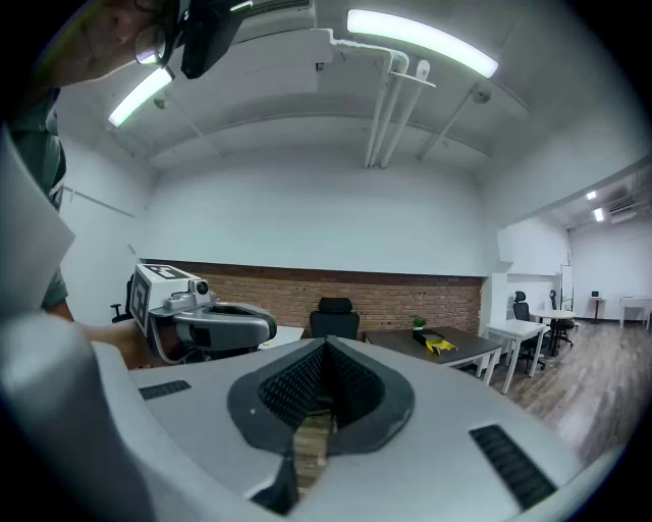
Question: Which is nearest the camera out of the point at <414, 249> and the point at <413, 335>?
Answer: the point at <413, 335>

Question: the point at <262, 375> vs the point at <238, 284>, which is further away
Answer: the point at <238, 284>

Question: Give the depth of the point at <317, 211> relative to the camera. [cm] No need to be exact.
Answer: about 168 centimeters

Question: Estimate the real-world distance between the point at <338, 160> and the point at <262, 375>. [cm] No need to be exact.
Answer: about 217 centimeters

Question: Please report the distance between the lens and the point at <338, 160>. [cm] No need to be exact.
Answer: about 175 centimeters

